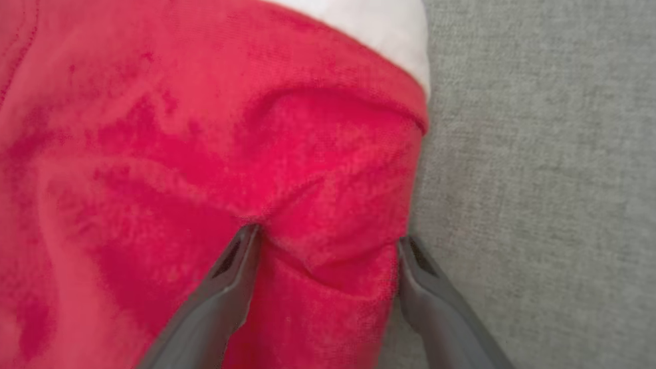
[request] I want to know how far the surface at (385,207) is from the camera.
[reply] Roughly 9.1cm
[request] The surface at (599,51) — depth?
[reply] Roughly 8.5cm
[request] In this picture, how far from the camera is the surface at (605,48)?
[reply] Roughly 8.5cm
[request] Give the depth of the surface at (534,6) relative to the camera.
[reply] Roughly 9.6cm
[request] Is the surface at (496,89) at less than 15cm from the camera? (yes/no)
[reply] Yes
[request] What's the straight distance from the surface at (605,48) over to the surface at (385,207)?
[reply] Roughly 7.3cm
